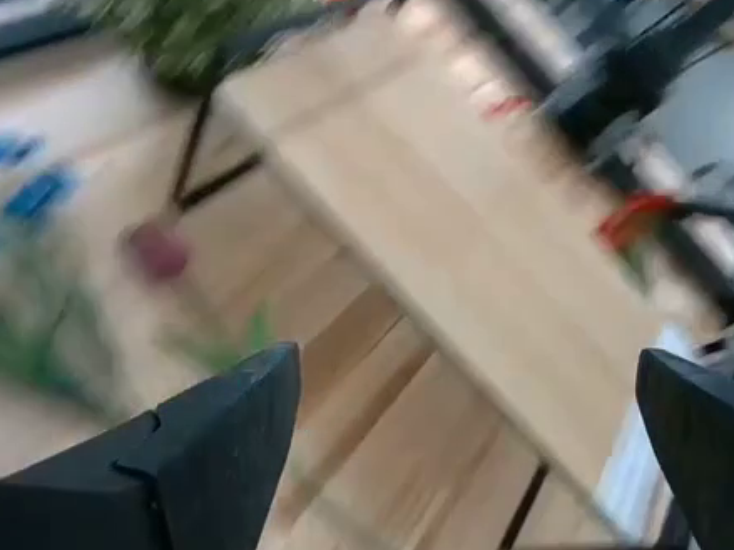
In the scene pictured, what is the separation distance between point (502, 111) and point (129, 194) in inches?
18.26

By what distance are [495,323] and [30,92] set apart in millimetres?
392

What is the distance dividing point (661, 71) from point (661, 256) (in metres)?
0.249

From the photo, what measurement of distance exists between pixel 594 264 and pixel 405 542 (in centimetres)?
26.9

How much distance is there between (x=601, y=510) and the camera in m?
0.335

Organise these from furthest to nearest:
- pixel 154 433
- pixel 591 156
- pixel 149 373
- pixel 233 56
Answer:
pixel 591 156 → pixel 149 373 → pixel 233 56 → pixel 154 433

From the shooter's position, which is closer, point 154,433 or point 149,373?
point 154,433

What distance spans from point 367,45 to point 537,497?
0.418 meters

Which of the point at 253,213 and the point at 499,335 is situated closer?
the point at 499,335

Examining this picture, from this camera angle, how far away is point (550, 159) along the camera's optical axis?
698 millimetres

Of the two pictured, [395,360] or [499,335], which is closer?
[499,335]

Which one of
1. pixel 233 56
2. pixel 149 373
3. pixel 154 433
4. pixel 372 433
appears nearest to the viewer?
pixel 154 433

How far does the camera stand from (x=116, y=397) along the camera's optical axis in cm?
38.3

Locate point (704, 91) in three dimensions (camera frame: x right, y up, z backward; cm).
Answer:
(193.3, 105.7, -288.8)

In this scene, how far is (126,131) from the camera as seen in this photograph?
46.3 centimetres

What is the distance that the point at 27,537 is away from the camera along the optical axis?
44 mm

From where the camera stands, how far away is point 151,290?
42.0 cm

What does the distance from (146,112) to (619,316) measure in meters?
0.426

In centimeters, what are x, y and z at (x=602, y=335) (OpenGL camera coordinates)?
(18.1, -4.6, -39.6)

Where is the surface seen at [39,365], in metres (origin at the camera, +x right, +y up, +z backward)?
(-0.209, -0.058, -0.370)

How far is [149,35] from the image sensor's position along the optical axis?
0.364 meters

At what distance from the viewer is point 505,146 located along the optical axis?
0.433m

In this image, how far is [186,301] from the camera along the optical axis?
428 millimetres
